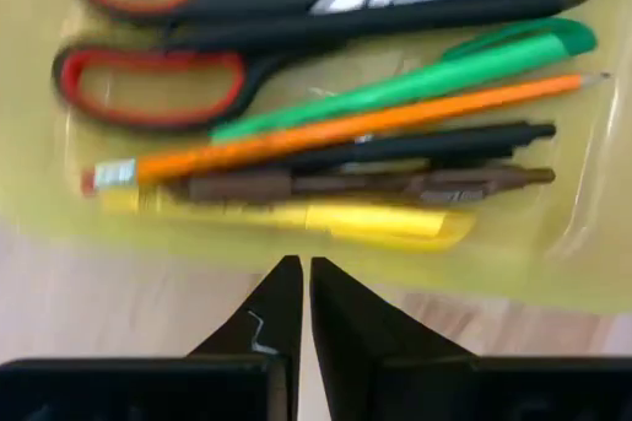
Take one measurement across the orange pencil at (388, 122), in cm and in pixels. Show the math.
True size ≈ 20.1 cm
Opposite edges: (82, 182), (598, 82)
Size in the image = √((598 − 82)² + (182 − 82)²) = 526 px
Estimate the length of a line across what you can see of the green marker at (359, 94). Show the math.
True size ≈ 13.7 cm
Opposite edges: (211, 137), (588, 28)
Size in the image = √((588 − 211)² + (137 − 28)²) = 392 px
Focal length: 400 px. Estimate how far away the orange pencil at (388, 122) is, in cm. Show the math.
Distance from the camera = focal length × true size / size in the image = 400 × 20.1 / 526 = 15.3 cm
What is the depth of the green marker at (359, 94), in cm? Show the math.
Distance from the camera = focal length × true size / size in the image = 400 × 13.7 / 392 = 14.0 cm
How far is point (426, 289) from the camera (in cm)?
15.9
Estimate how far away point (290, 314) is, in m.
0.071
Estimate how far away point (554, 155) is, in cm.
15.2
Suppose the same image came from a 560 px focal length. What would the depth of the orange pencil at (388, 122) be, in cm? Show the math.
Distance from the camera = focal length × true size / size in the image = 560 × 20.1 / 526 = 21.4 cm
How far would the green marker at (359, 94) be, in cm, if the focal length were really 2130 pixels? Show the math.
Distance from the camera = focal length × true size / size in the image = 2130 × 13.7 / 392 = 74.4 cm
